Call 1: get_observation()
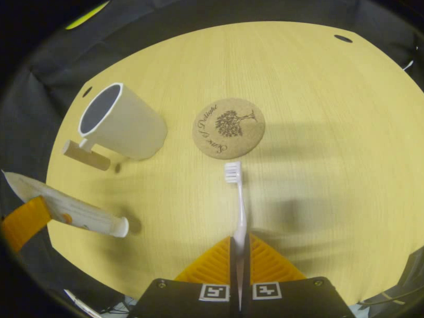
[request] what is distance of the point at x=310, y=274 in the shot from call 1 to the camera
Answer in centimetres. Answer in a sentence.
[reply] From where the picture was taken, the point at x=310, y=274 in the shot from call 1 is about 11.0cm away.
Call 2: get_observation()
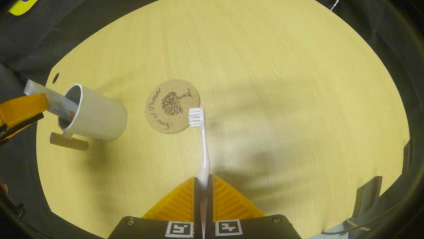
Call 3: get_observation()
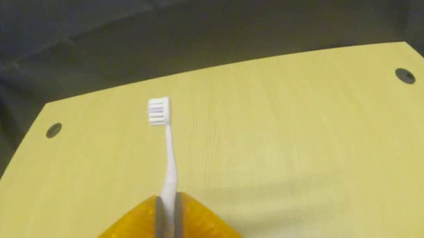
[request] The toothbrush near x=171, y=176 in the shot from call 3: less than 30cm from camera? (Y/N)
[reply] Y
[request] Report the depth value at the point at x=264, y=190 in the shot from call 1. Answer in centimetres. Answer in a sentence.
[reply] From where the picture was taken, the point at x=264, y=190 in the shot from call 1 is about 16.2cm away.
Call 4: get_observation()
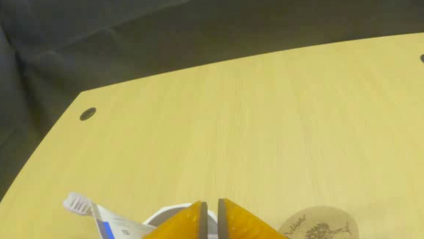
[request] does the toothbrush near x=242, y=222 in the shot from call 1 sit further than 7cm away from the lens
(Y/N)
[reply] Y
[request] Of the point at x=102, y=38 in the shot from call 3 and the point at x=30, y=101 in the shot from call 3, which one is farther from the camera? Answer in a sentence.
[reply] Seen from the camera, of the point at x=30, y=101 in the shot from call 3 and the point at x=102, y=38 in the shot from call 3 the further one is the point at x=30, y=101 in the shot from call 3.
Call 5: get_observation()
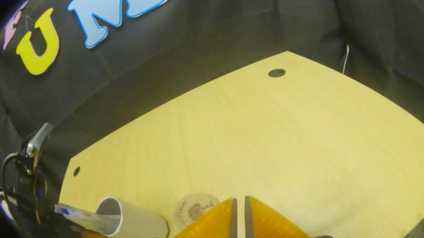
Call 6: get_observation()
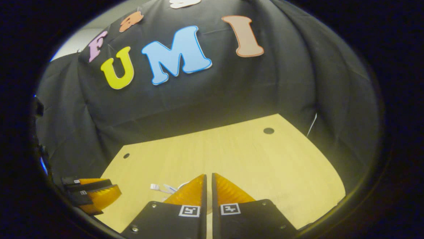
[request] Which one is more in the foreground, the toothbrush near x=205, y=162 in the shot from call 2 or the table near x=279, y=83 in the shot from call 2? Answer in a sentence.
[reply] Depth-wise, of the toothbrush near x=205, y=162 in the shot from call 2 and the table near x=279, y=83 in the shot from call 2, the nearer is the toothbrush.
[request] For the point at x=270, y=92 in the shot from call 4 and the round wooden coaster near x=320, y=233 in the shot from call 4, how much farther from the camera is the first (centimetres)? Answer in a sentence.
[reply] The front-to-back separation from the round wooden coaster near x=320, y=233 in the shot from call 4 back to the point at x=270, y=92 in the shot from call 4 is 23.9cm.
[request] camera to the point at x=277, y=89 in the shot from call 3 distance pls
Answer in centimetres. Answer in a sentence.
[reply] From the lens, the point at x=277, y=89 in the shot from call 3 is about 42.0cm away.
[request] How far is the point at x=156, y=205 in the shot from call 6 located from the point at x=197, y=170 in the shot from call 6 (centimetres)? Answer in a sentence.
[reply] The point at x=156, y=205 in the shot from call 6 and the point at x=197, y=170 in the shot from call 6 are 38.0cm apart.
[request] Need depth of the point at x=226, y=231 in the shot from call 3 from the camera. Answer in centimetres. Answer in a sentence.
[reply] Seen from the camera, the point at x=226, y=231 in the shot from call 3 lies at a depth of 10.1cm.
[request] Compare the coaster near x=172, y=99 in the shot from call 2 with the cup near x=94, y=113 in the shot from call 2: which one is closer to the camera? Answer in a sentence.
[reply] Comparing the coaster near x=172, y=99 in the shot from call 2 and the cup near x=94, y=113 in the shot from call 2, the smaller distance from the camera belongs to the cup.
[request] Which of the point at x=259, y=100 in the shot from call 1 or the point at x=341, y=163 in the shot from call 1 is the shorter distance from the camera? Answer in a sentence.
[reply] Of the point at x=259, y=100 in the shot from call 1 and the point at x=341, y=163 in the shot from call 1, the one in front from the camera's view is the point at x=341, y=163 in the shot from call 1.
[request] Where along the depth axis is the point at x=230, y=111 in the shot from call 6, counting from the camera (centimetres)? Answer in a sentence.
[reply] Relative to the camera, the point at x=230, y=111 in the shot from call 6 sits at a depth of 64.6cm.
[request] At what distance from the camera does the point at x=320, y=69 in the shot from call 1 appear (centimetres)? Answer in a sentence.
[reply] From where the picture was taken, the point at x=320, y=69 in the shot from call 1 is about 19.9cm away.
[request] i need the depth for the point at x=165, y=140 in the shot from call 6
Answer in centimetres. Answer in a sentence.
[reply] The distance from the camera to the point at x=165, y=140 in the shot from call 6 comes out to 66.7cm.
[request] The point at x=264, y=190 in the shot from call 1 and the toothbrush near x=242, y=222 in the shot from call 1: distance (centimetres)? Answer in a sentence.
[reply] The real-world distance between the point at x=264, y=190 in the shot from call 1 and the toothbrush near x=242, y=222 in the shot from call 1 is approximately 4.5cm.
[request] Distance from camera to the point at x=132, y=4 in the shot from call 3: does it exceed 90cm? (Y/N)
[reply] N
